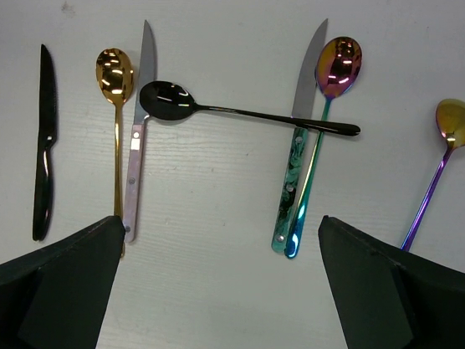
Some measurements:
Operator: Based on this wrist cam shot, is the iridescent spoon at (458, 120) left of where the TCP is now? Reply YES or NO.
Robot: NO
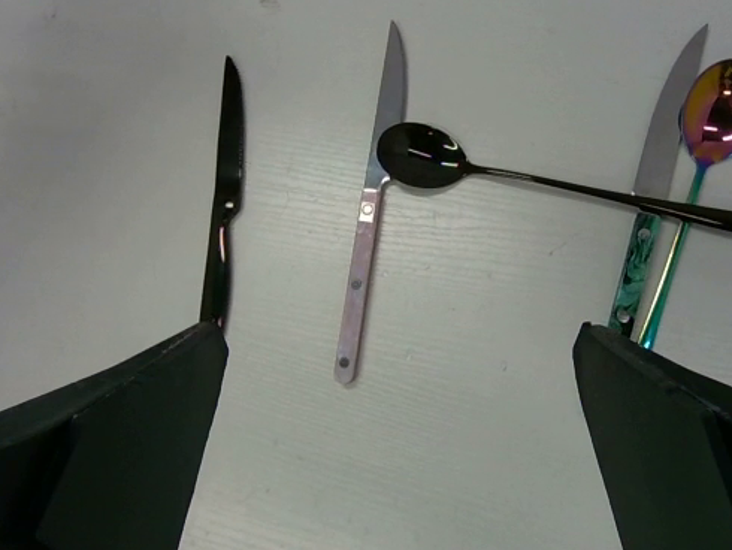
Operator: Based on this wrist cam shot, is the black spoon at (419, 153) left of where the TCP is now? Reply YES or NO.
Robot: NO
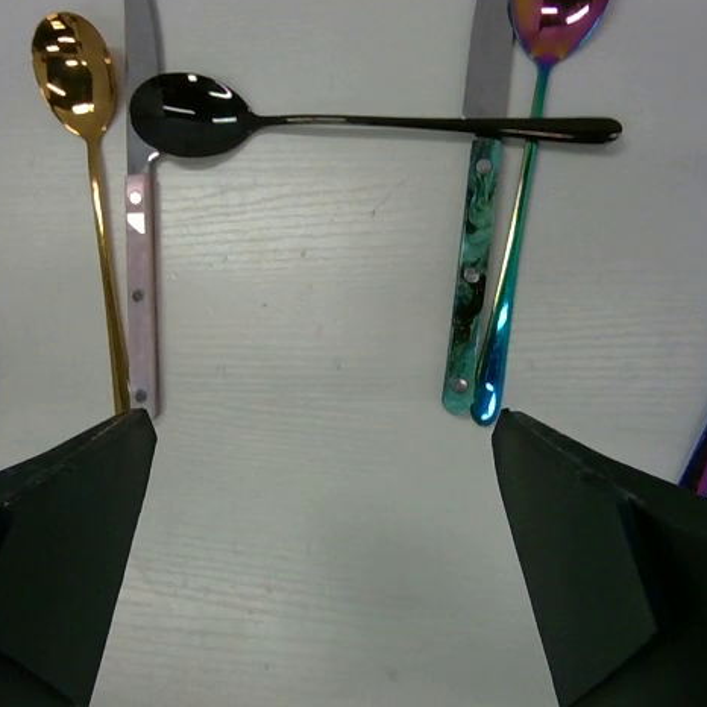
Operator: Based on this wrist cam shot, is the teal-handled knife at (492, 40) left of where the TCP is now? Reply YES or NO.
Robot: NO
